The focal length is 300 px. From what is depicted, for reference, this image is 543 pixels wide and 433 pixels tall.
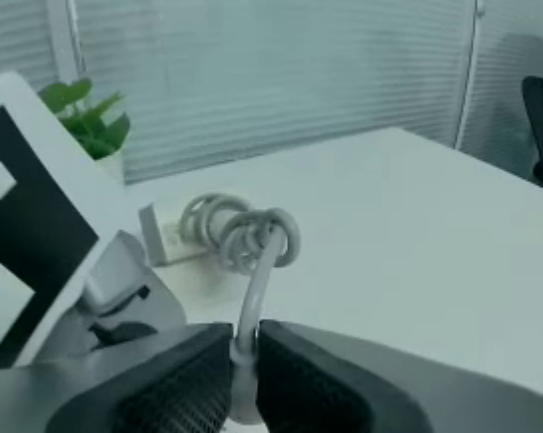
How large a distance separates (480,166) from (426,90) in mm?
360

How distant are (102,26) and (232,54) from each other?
0.789ft

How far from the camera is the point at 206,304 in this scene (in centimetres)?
29.5

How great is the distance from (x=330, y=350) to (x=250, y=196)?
39.3 centimetres

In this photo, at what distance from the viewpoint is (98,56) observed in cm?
41.8

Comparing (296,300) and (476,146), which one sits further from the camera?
(476,146)

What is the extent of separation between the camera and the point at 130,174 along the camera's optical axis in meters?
0.555

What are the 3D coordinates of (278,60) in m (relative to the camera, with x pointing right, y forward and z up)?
(0.017, 0.558, 0.314)

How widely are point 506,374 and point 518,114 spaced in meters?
1.407

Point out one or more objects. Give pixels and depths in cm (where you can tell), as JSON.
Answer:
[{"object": "cord coil", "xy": [236, 234]}, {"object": "plant", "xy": [84, 116], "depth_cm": 33.8}, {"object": "hair dryer", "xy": [148, 234]}]

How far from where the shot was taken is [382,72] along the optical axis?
681 millimetres

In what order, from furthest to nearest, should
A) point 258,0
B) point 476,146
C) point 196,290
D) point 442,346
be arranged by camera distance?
point 476,146, point 258,0, point 196,290, point 442,346

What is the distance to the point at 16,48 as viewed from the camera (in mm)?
355

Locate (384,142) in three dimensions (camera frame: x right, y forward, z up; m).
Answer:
(0.256, 0.644, 0.161)

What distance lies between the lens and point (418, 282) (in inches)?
12.73

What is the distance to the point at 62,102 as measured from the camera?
0.967 feet

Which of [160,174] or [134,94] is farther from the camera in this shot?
[160,174]

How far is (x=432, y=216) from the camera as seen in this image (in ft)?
1.370
